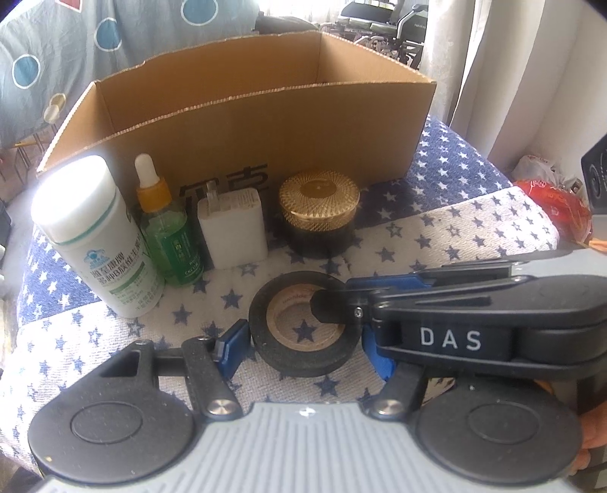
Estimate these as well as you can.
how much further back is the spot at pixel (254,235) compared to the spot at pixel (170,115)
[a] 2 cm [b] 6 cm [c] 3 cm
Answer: [b]
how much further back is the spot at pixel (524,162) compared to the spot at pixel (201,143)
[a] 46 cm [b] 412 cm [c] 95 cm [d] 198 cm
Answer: [c]
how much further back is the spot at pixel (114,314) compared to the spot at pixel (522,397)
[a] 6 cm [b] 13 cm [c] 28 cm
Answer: [b]
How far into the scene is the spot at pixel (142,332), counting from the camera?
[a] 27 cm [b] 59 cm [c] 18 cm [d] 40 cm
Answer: [c]
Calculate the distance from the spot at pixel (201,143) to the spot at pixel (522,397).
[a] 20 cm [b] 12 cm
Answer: [a]
